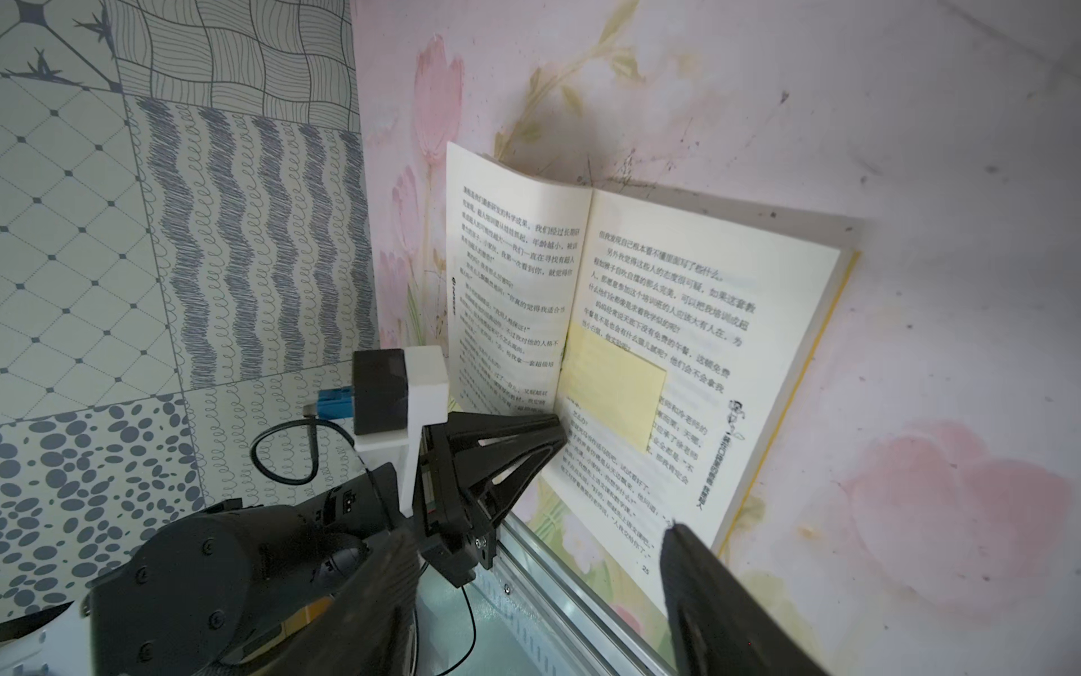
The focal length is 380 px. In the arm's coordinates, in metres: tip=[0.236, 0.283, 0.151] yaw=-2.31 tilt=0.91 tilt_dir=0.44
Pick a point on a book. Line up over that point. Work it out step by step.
Book: at (632, 315)
Spot straight below the gripper: (756, 414)
Gap right in the image ≈ -0.068 m
Gap up in the image ≈ 0.038 m
Image right, in the arm's axes = (cos(yaw), sin(yaw)) = (cos(-2.31), sin(-2.31)) = (-0.674, -0.739)
Image up, in the arm's axes = (-sin(yaw), cos(yaw)) = (0.739, -0.674)
Move = gap right × image right + gap up × image up = -0.068 × (-0.674, -0.739) + 0.038 × (0.739, -0.674) = (0.074, 0.025) m
Target = tip + move = (0.236, 0.283) + (0.074, 0.025) = (0.310, 0.308) m
Length of the move = √(0.074² + 0.025²) = 0.078 m
Lined up to begin with (within 0.02 m)? 0.078 ≥ 0.02, so no
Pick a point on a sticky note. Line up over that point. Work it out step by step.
Sticky note: at (613, 383)
Spot straight below the gripper: (756, 414)
Gap right in the image ≈ -0.082 m
Gap up in the image ≈ -0.005 m (measured parallel to the ground, though from here the point appears above the landing spot)
Image right, in the arm's axes = (cos(yaw), sin(yaw)) = (cos(-2.31), sin(-2.31)) = (-0.674, -0.739)
Image up, in the arm's axes = (-sin(yaw), cos(yaw)) = (0.739, -0.674)
Move = gap right × image right + gap up × image up = -0.082 × (-0.674, -0.739) + (-0.005) × (0.739, -0.674) = (0.052, 0.064) m
Target = tip + move = (0.236, 0.283) + (0.052, 0.064) = (0.288, 0.347) m
Length of the move = √(0.052² + 0.064²) = 0.082 m
Lined up to begin with (within 0.02 m)? 0.082 ≥ 0.02, so no
